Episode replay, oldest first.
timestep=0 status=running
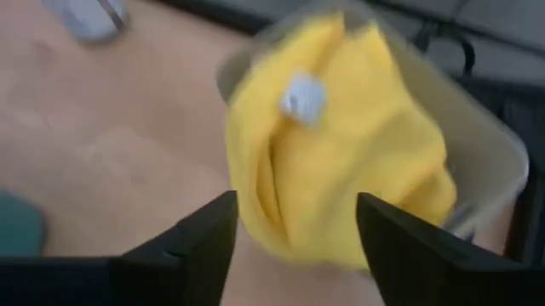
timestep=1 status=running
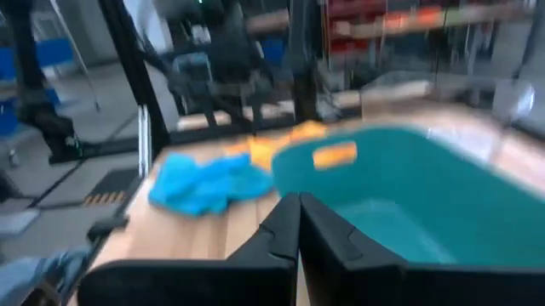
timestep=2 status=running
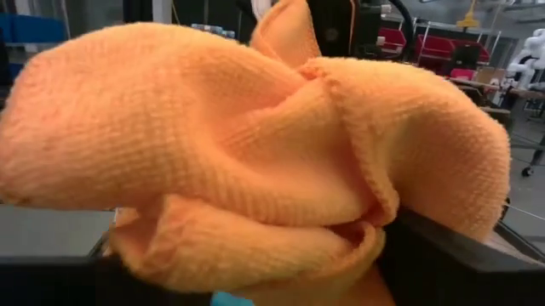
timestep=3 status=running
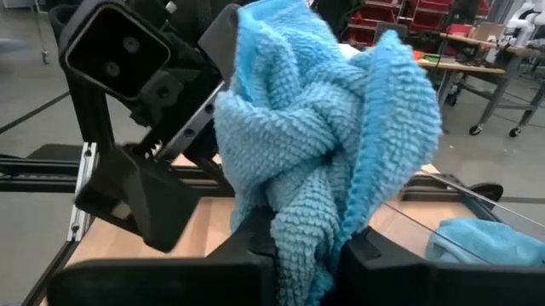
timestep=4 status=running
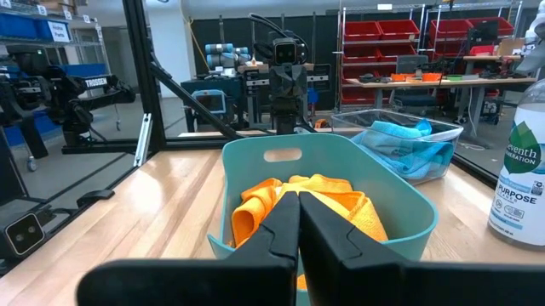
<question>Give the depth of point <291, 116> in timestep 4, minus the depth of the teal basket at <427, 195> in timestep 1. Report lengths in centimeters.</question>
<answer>40.6 cm</answer>
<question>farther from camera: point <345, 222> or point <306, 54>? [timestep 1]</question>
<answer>point <306, 54></answer>
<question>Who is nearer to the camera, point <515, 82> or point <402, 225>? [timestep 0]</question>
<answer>point <402, 225></answer>
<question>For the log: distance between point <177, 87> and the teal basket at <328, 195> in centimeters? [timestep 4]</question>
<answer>about 55.2 cm</answer>
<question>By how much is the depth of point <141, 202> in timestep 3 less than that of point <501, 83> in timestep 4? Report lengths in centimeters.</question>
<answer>262.9 cm</answer>
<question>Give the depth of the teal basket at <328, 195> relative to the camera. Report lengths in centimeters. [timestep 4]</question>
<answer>about 30.7 cm</answer>
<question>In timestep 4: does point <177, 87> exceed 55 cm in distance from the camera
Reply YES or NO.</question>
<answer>YES</answer>
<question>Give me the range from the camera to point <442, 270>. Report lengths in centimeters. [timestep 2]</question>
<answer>about 6.4 cm</answer>
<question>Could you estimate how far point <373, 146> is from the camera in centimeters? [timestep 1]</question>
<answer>about 35.2 cm</answer>
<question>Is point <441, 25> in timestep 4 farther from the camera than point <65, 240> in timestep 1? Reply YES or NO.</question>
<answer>YES</answer>
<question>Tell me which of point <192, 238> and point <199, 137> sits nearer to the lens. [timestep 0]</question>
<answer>point <192, 238></answer>
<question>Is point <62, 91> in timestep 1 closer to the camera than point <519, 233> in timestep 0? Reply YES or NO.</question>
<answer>NO</answer>
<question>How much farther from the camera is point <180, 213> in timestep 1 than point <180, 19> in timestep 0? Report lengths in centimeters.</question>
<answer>9.5 cm</answer>
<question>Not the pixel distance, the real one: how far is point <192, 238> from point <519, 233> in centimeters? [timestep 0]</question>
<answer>about 28.2 cm</answer>
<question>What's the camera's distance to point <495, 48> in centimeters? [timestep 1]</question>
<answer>about 321.7 cm</answer>
